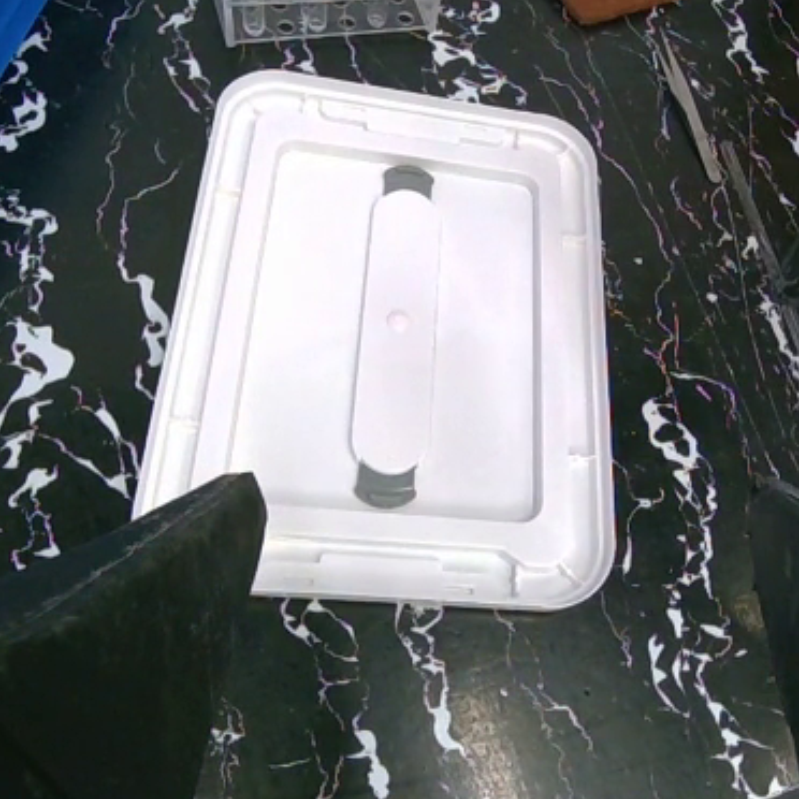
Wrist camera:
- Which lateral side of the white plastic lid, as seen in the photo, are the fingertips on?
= right
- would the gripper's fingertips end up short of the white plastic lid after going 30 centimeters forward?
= no
